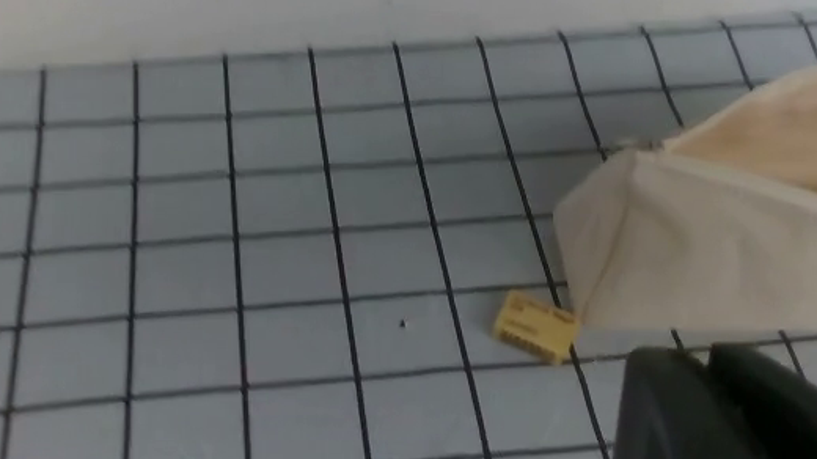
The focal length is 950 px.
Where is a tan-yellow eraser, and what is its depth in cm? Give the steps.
Position in the image: (528, 324)
Edges: (501, 310), (571, 343)
Apparent size = √((571 − 501)² + (343 − 310)²) = 77 px
Actual size ≈ 3.4 cm
Distance = focal length × actual size / apparent size = 950 × 3.4 / 77 = 41.9 cm
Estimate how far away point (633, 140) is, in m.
0.525
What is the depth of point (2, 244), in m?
0.476
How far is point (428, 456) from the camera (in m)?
0.409
